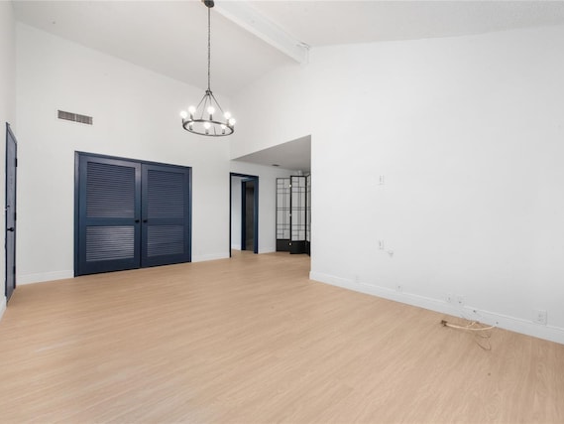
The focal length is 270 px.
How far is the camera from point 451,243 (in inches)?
131

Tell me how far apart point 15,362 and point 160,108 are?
17.7 feet

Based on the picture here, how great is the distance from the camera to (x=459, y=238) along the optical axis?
3.25m

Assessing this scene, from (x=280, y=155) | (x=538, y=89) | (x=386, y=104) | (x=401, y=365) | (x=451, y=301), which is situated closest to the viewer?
(x=401, y=365)

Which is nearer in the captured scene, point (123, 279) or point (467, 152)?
point (467, 152)

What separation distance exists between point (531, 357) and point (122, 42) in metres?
7.24

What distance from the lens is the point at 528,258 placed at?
110 inches

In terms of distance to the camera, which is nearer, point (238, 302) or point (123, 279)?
point (238, 302)

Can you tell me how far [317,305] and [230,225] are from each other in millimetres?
4418

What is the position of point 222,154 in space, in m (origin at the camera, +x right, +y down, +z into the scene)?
(-1.59, -1.54, 7.32)

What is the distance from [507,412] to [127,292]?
15.0ft

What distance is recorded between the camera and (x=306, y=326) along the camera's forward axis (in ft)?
9.69

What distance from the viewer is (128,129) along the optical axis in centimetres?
580

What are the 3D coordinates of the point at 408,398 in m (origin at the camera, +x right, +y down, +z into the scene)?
(0.85, 1.24, 1.81)

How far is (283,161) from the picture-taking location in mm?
7672

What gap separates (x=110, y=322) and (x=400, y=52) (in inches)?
197

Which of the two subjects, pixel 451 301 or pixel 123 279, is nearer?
pixel 451 301

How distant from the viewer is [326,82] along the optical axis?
185 inches

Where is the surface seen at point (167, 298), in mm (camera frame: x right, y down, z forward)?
(-1653, 1243, 3946)

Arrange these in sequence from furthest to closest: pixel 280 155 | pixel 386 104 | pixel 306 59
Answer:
pixel 280 155 > pixel 306 59 > pixel 386 104

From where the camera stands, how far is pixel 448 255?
11.0 ft

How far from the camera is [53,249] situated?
4.93 metres

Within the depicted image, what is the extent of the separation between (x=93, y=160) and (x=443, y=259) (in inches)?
246
